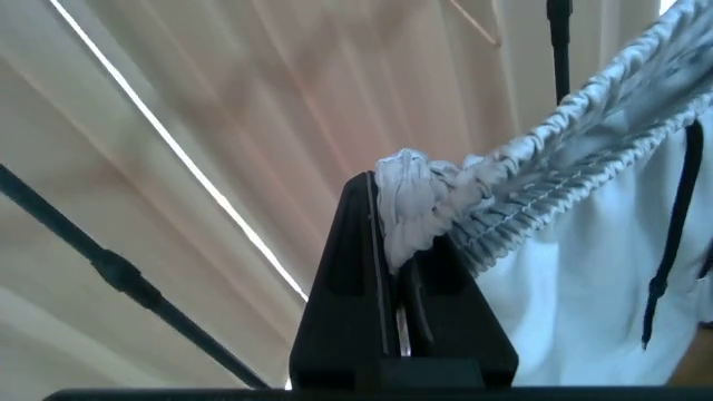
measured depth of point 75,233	36.9 centimeters
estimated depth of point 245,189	76.1 centimeters
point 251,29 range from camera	64.4 centimeters
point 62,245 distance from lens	65.1 centimeters
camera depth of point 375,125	80.4 centimeters
